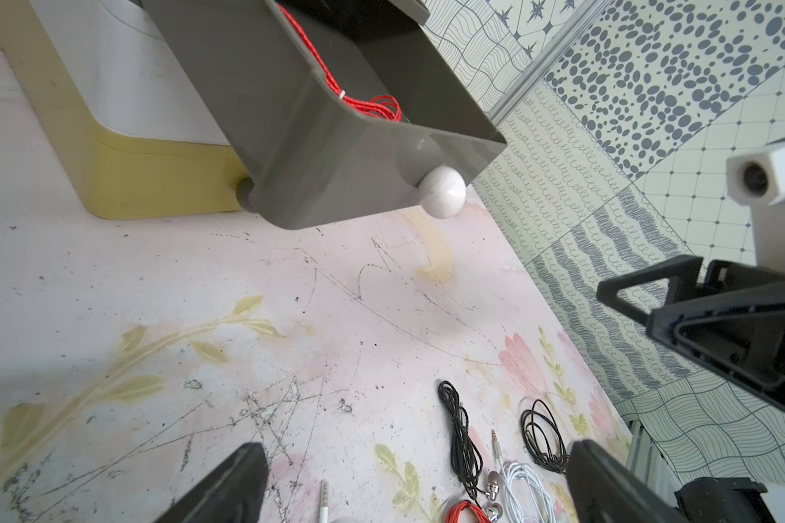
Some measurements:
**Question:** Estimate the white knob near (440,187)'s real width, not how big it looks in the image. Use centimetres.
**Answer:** approximately 2.7 cm

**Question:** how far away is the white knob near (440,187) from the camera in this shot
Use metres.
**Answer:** approximately 0.181 m

